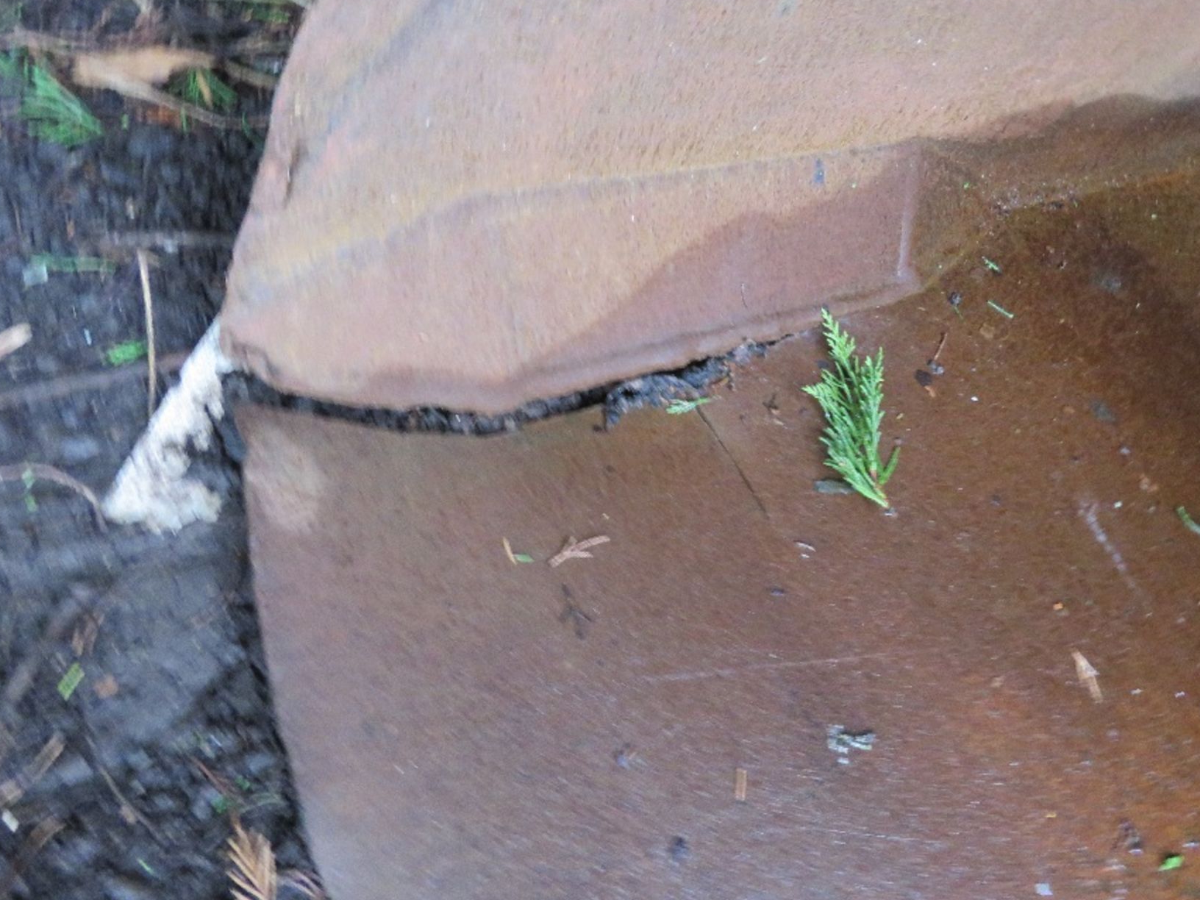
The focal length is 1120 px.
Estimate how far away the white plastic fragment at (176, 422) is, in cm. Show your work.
Endpoints: (219, 322), (105, 517)
True span ~ 6.0 cm
Apparent span = sqrt((219 - 105)**2 + (517 - 322)**2) = 226 px
Distance = focal length * true span / apparent span = 1120 * 6.0 / 226 = 29.7 cm
